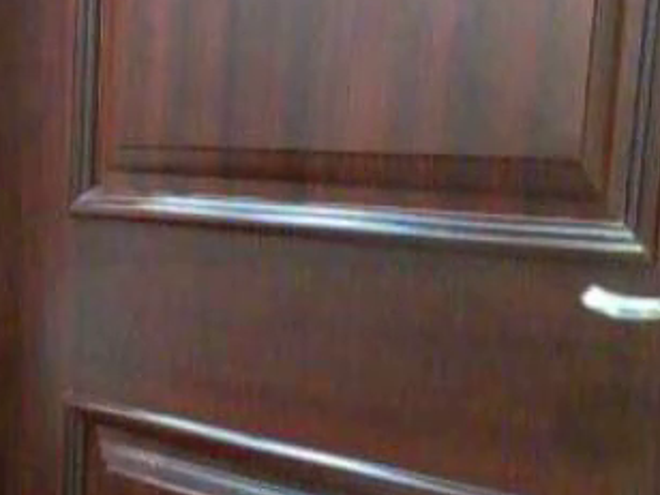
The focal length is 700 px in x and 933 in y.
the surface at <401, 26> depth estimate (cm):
50.7
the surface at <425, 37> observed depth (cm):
50.2
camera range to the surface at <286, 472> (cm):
53.6
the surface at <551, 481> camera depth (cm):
47.2
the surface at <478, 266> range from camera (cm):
48.9
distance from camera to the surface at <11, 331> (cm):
62.3
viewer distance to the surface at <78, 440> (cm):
60.0
